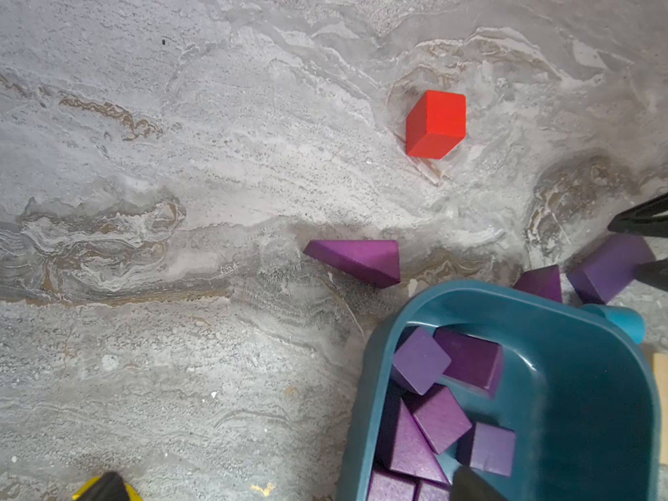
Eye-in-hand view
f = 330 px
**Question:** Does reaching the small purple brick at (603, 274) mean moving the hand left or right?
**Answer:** right

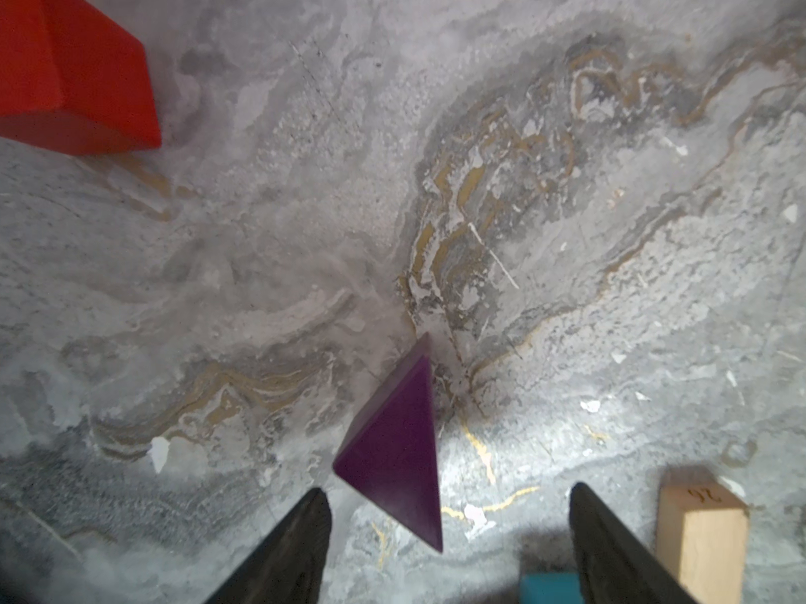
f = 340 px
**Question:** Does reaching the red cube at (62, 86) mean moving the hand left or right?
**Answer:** left

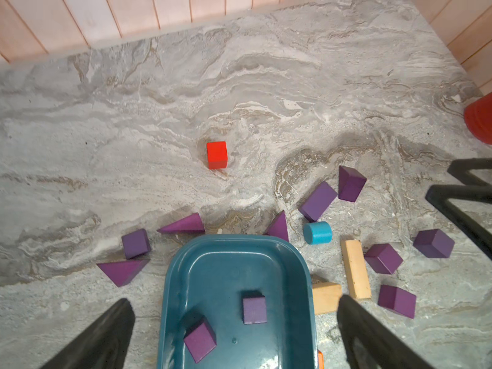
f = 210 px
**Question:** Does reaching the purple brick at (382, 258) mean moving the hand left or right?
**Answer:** right

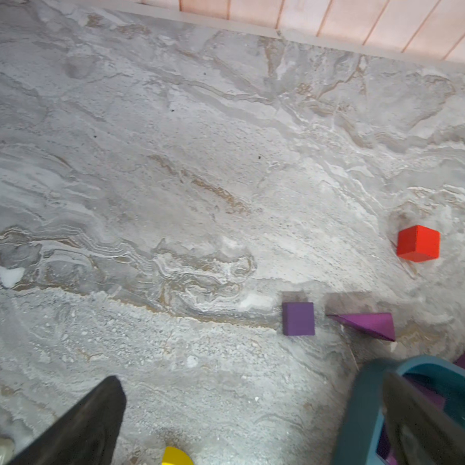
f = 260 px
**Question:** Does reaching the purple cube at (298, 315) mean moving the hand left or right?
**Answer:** right

